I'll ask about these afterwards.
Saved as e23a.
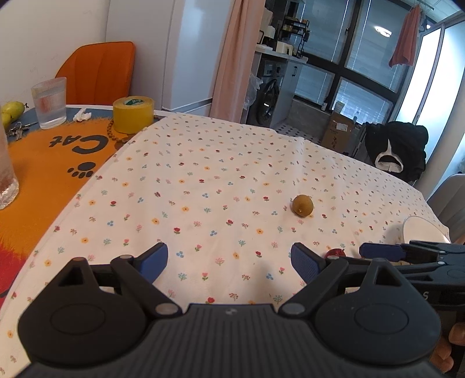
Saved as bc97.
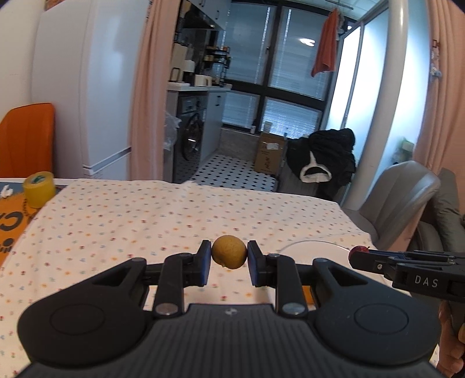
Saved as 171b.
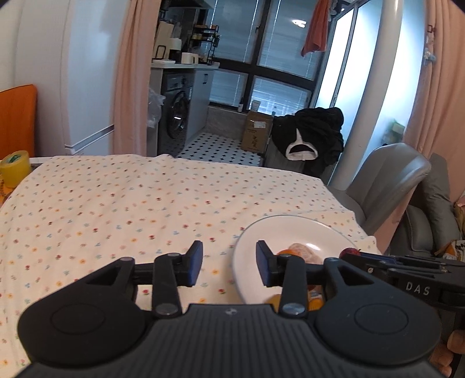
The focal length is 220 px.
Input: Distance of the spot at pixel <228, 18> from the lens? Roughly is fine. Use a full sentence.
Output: The distance from the camera to the spot at pixel <228, 18> comes out to 2072 millimeters.
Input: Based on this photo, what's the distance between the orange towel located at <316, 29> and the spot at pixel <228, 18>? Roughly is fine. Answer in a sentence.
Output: As the crow flies, the orange towel located at <316, 29> to the spot at pixel <228, 18> is 1273 millimeters.
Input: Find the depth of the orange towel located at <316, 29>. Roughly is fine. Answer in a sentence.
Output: The camera sees the orange towel located at <316, 29> at a depth of 1411 millimeters.
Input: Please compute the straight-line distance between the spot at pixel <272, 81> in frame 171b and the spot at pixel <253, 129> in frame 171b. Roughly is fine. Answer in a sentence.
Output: The straight-line distance between the spot at pixel <272, 81> in frame 171b and the spot at pixel <253, 129> in frame 171b is 727 millimeters.
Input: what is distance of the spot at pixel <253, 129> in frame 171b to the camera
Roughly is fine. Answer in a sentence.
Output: The spot at pixel <253, 129> in frame 171b has a depth from the camera of 2368 millimeters.
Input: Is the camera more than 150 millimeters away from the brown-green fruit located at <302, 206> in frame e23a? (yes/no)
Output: Yes
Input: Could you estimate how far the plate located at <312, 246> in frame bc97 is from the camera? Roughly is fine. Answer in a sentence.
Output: The distance from the camera to the plate located at <312, 246> in frame bc97 is 325 millimeters.
